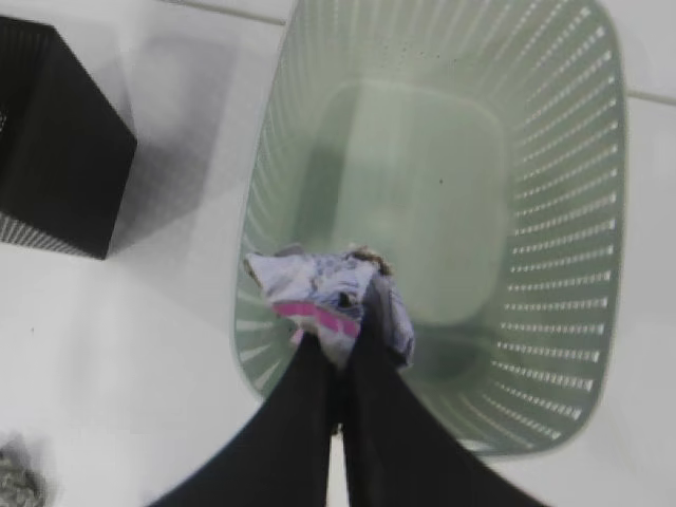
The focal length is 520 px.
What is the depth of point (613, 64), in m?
0.237
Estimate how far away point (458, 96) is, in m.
0.317
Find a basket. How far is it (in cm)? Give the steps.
Location: (590, 265)
Endpoints: (243, 219), (623, 232)
Apparent span = sqrt((623 - 243)^2 + (232 - 219)^2) = 380 px
Real span: about 15.7 cm
Depth = focal length * real span / apparent span = 520 * 15.7 / 380 = 21.5 cm
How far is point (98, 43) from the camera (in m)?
0.308
